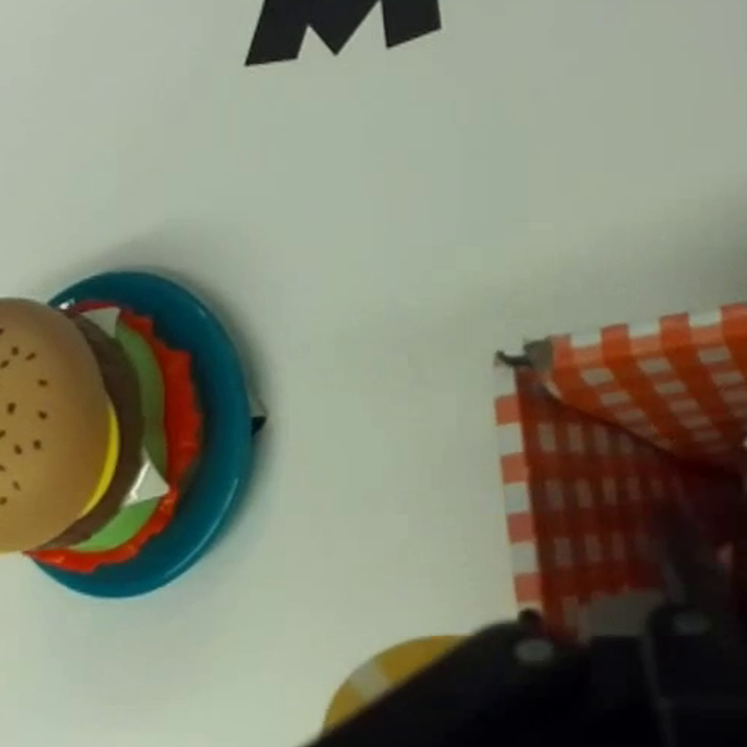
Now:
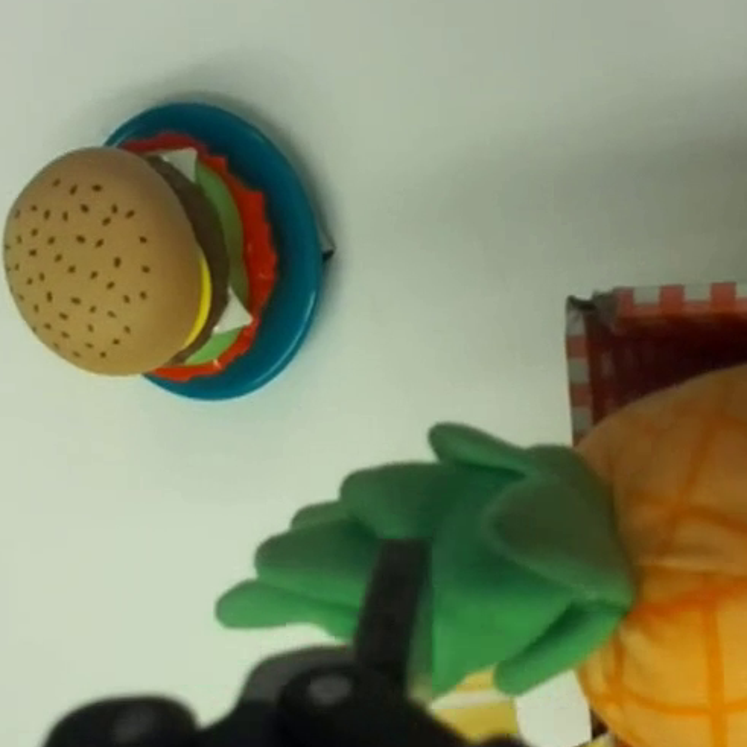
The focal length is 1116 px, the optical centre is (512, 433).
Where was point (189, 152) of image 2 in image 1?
[111, 311]
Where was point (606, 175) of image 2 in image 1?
[557, 310]
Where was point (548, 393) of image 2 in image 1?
[503, 558]
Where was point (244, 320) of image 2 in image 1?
[159, 491]
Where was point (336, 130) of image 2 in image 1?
[272, 290]
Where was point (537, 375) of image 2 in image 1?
[490, 538]
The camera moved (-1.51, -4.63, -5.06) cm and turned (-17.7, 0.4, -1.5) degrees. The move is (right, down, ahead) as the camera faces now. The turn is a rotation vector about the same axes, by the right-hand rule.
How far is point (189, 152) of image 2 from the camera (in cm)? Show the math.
In image 1: (111, 311)
Lens distortion: small
With the camera's turn undone = (111, 311) rotated by (17.7, -0.4, 1.5) degrees = (74, -75)
Parallax in y = -75 - 152 = -227 px
Pixels from centre = -75 - 433 = -508 px
Depth = (focal length * move down - pixels from centre * move ahead) / parallax = (1116 * (-4.63) - (-508) * (-5.06)) / (-227) = (-5167.08 - 2570.48) / (-227) = -7737.56 / (-227) = 34.1 cm
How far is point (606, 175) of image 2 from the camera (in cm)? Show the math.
In image 1: (557, 310)
Lens distortion: small
With the camera's turn undone = (557, 310) rotated by (17.7, -0.4, 1.5) degrees = (561, -62)
Parallax in y = -62 - 175 = -237 px
Pixels from centre = -62 - 433 = -495 px
Depth = (focal length * move down - pixels from centre * move ahead) / parallax = (1116 * (-4.63) - (-495) * (-5.06)) / (-237) = (-5167.08 - 2504.7) / (-237) = -7671.78 / (-237) = 32.4 cm
